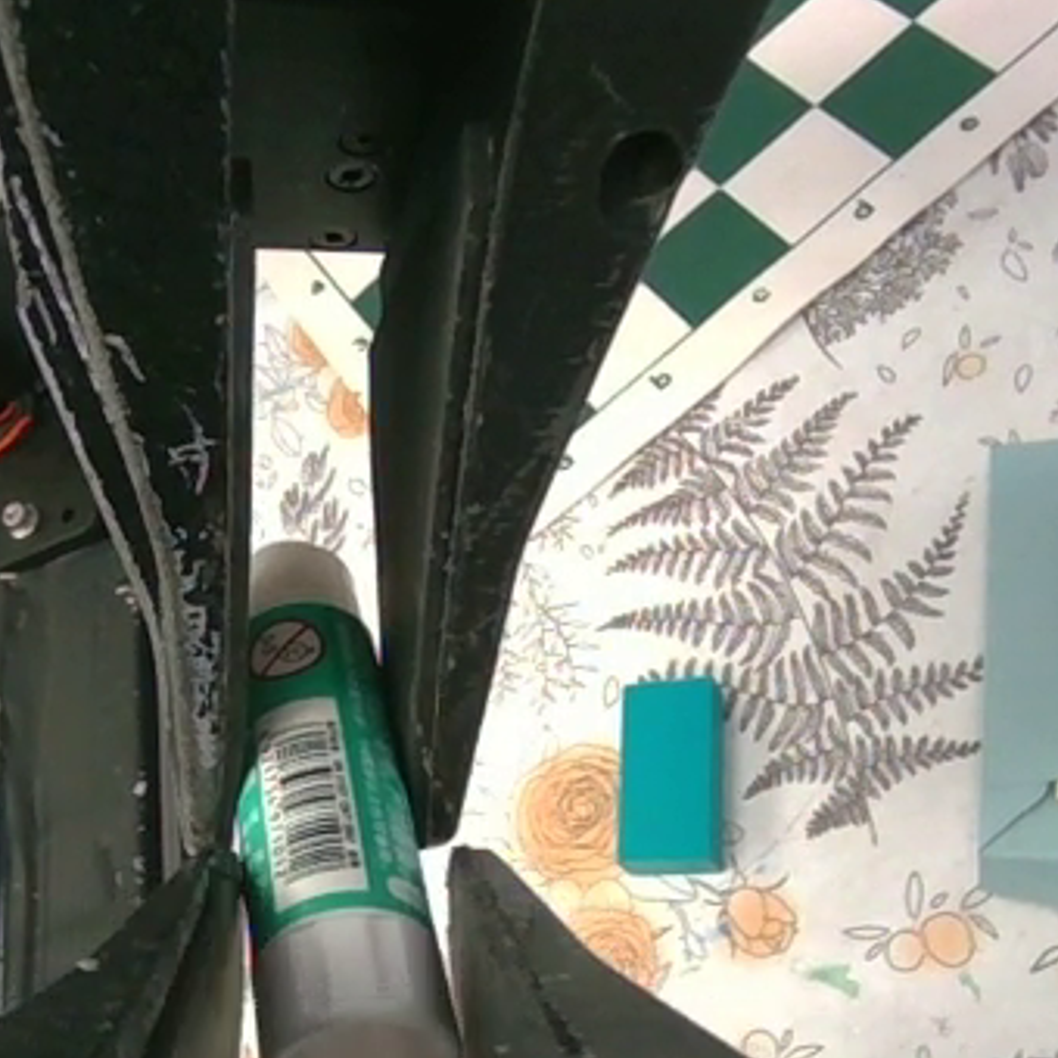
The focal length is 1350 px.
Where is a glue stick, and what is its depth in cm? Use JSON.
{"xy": [353, 981], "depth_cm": 12.6}
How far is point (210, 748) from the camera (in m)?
0.146
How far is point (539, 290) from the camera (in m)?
0.123
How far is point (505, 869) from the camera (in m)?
0.132
